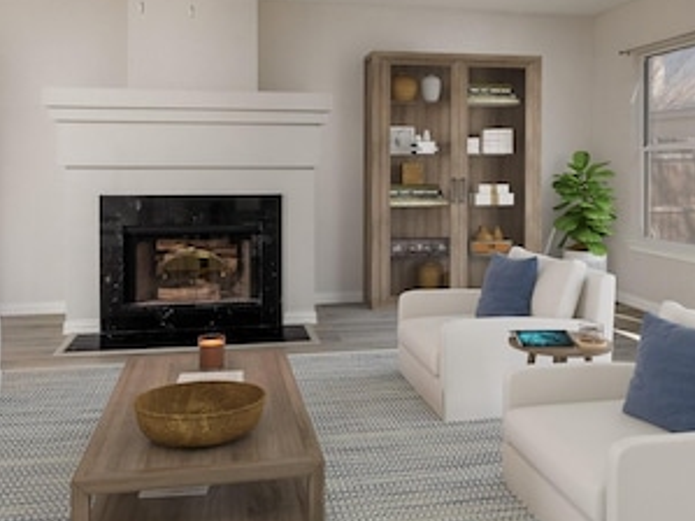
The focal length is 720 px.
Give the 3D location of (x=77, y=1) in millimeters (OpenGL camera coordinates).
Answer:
(-2292, 2217, -6004)

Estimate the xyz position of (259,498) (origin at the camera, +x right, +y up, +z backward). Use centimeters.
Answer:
(-31, -82, -265)

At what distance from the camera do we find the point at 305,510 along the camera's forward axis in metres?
2.47

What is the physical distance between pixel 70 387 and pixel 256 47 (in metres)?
3.05

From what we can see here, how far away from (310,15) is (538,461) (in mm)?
4864

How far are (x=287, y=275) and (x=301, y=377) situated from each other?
1497mm

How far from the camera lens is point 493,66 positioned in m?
6.32

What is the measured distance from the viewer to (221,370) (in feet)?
10.4

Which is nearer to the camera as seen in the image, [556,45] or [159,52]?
[159,52]

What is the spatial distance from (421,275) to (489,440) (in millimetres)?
3218

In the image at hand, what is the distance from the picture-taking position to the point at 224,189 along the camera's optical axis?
558cm

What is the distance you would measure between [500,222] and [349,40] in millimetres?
2218

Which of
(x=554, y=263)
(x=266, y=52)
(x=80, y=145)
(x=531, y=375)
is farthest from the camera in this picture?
(x=266, y=52)

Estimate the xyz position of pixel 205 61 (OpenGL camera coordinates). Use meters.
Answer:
(-1.12, 1.58, -5.59)

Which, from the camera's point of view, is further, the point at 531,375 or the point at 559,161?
the point at 559,161

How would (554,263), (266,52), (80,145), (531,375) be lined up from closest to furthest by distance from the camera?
(531,375)
(554,263)
(80,145)
(266,52)

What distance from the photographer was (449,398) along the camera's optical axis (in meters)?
3.60

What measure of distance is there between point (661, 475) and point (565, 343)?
41.1 inches

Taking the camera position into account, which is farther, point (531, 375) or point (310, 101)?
point (310, 101)

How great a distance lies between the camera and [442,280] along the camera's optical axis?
6514mm

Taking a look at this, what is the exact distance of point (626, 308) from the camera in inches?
247

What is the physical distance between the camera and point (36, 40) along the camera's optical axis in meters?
5.99

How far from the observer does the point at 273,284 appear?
221 inches
